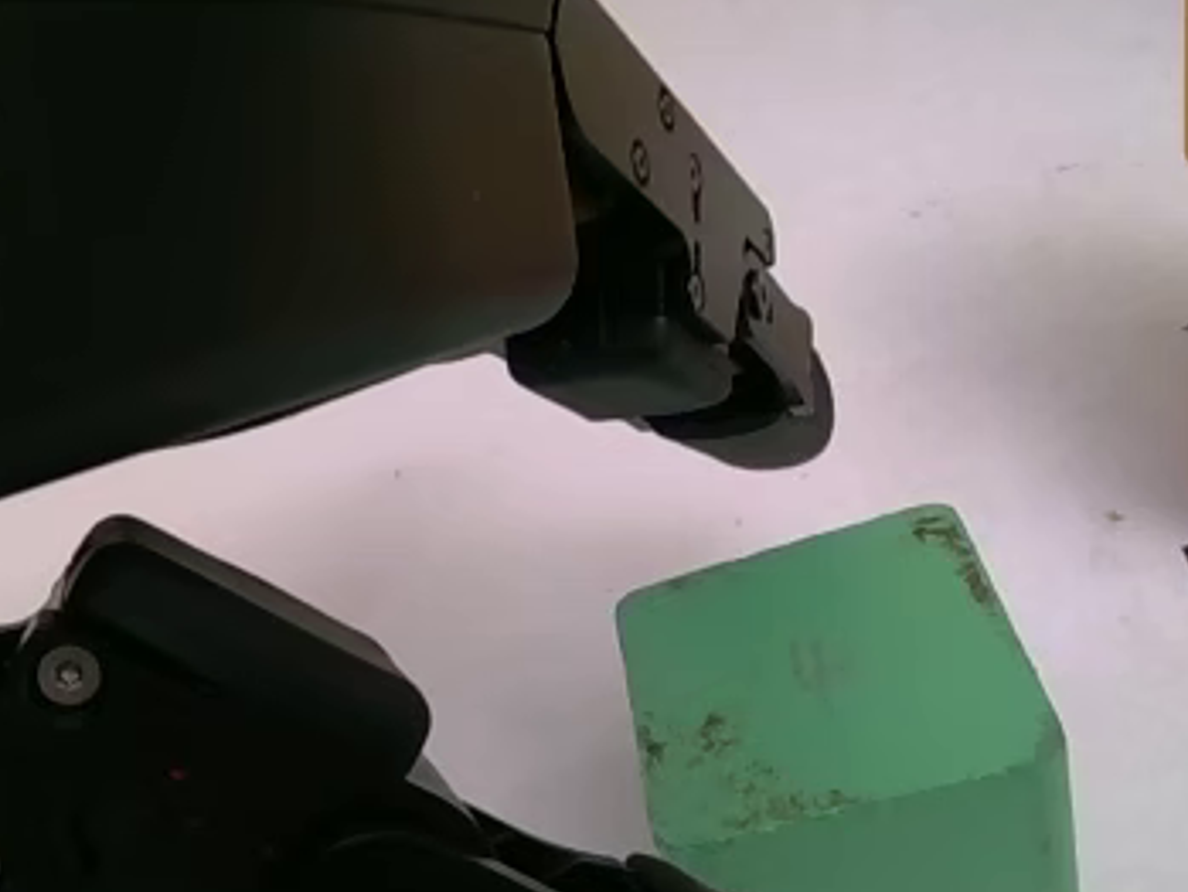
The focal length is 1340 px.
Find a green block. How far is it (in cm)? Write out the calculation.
Location: (852, 754)
Edges: (654, 834), (1061, 733)
Apparent size = √((1061 − 654)² + (834 − 733)²) = 419 px
Physical size ≈ 4.7 cm
Distance from the camera = focal length × physical size ÷ apparent size = 1340 × 4.7 ÷ 419 = 15.0 cm
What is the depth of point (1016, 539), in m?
0.245
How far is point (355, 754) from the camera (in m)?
0.086
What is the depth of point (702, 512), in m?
0.273
